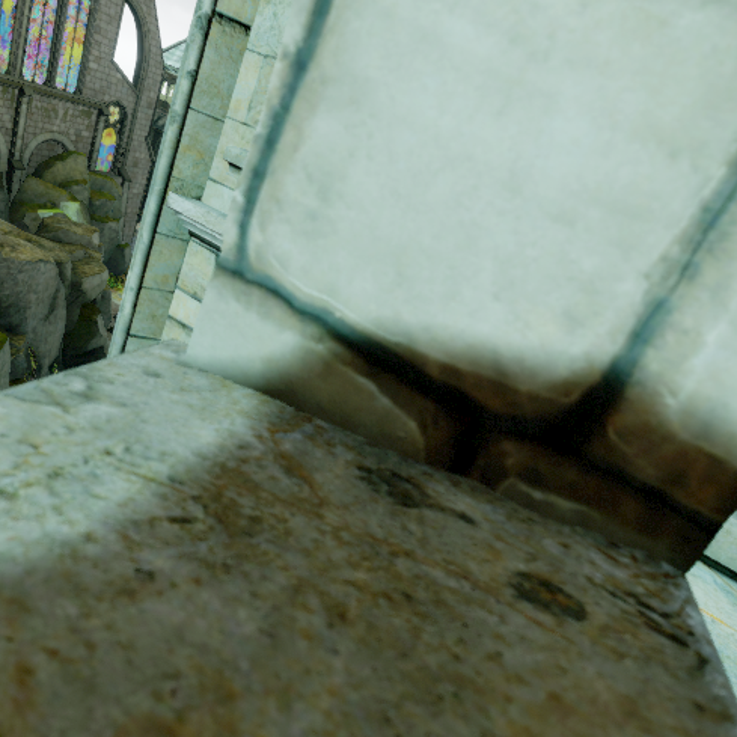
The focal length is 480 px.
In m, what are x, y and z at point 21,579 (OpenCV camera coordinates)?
(-0.21, 0.13, 0.28)

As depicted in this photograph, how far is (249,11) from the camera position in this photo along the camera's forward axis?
9.71 ft

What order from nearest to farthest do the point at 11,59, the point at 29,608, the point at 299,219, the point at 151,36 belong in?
the point at 29,608, the point at 299,219, the point at 11,59, the point at 151,36

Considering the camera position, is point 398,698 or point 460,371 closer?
point 398,698

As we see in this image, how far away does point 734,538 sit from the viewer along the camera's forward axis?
2.25 meters

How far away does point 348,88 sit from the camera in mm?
451

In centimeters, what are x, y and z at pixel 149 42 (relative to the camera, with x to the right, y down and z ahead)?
(-1568, -2337, 3136)

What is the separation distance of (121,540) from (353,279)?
0.31 metres

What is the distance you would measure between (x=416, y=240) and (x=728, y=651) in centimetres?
214

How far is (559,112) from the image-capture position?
411 mm

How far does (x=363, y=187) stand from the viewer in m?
0.48

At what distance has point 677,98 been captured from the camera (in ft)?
1.27

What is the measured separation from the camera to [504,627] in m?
0.36

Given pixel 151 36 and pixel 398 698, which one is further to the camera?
pixel 151 36

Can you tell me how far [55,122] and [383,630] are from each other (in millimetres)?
38171

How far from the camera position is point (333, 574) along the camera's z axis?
0.36 meters

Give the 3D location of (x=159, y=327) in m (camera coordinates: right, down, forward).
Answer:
(-1.78, -0.35, 3.90)

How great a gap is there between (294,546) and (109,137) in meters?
54.6

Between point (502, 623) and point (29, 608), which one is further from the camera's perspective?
point (502, 623)

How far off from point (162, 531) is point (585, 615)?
320mm

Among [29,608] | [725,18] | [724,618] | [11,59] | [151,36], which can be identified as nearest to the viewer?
[29,608]

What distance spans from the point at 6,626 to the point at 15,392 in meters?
0.27

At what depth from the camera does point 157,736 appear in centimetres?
24
